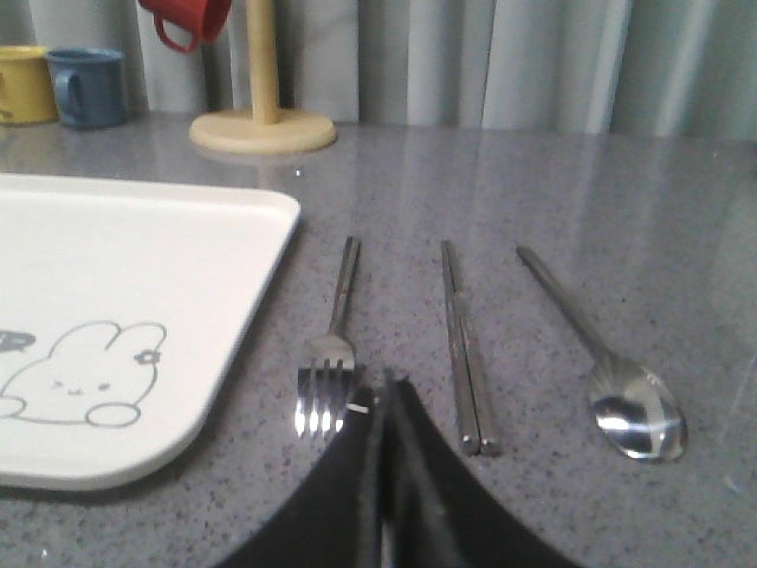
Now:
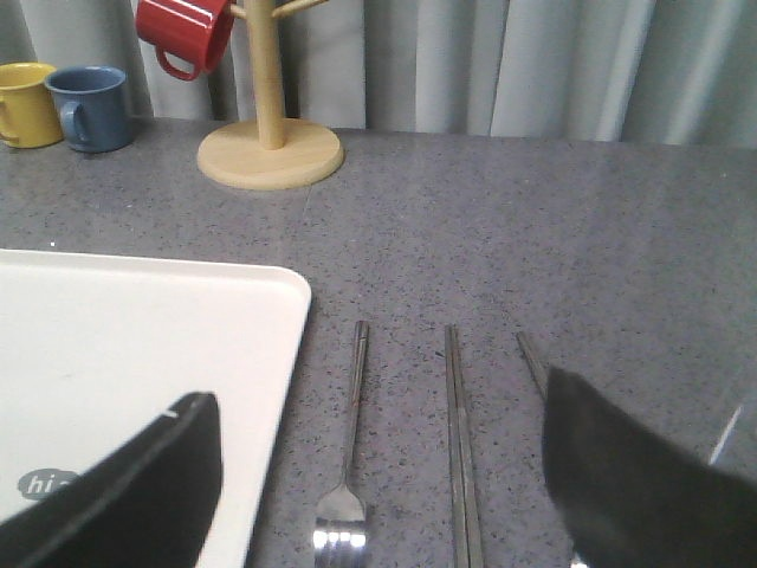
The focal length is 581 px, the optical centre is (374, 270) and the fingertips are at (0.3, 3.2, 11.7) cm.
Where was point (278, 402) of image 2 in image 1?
[260, 282]
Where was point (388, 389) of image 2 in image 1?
[381, 284]
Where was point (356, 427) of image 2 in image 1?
[346, 306]
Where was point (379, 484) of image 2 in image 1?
[371, 349]
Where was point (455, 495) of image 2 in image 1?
[456, 352]
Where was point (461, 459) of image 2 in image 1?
[461, 328]
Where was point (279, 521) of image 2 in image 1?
[259, 374]
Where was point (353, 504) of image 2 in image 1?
[340, 347]
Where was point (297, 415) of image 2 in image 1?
[282, 300]
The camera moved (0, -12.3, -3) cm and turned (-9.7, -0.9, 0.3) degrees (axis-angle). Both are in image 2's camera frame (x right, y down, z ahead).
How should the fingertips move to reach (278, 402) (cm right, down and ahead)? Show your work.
Match in image 1: (260, 282)
Lens distortion: small
Corrected for the turn = (260, 282) rotated by (9.7, 0.9, -0.3) degrees = (268, 184)
Parallax in y = 184 - 402 = -218 px
Pixels from centre = 184 - 270 = -86 px
Depth = (focal length * move down - pixels from centre * move ahead) / parallax = (581 * (-12.3) - (-86) * (-3)) / (-218) = (-7146.3 - 258) / (-218) = -7404.3 / (-218) = 34.0 cm
Right of the camera = (x - centre x) * depth / focal length = (278 - 374) * 34.0 / 581 = -5.6 cm
Down from the camera = (y - centre y) * depth / focal length = (402 - 270) * 34.0 / 581 = 7.7 cm
From the fingertips = (right, down, depth) - fingertips = (-5.6, 7.7, 34.0) - (0.3, 3.2, 11.7) = (-5.9, 4.5, 22.3) cm
Between the fingers? no
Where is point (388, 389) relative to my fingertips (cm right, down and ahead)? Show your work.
Match in image 1: (381, 284)
Lens distortion: small
Corrected for the turn = (381, 284) rotated by (9.7, 0.9, -0.3) degrees = (390, 185)
Parallax in y = 185 - 389 = -204 px
Pixels from centre = 185 - 270 = -85 px
Depth = (focal length * move down - pixels from centre * move ahead) / parallax = (581 * (-12.3) - (-85) * (-3)) / (-204) = (-7146.3 - 255) / (-204) = -7401.3 / (-204) = 36.3 cm
Right of the camera = (x - centre x) * depth / focal length = (388 - 374) * 36.3 / 581 = 0.9 cm
Down from the camera = (y - centre y) * depth / focal length = (389 - 270) * 36.3 / 581 = 7.4 cm
From the fingertips = (right, down, depth) - fingertips = (0.9, 7.4, 36.3) - (0.3, 3.2, 11.7) = (0.6, 4.2, 24.6) cm
Between the fingers? no
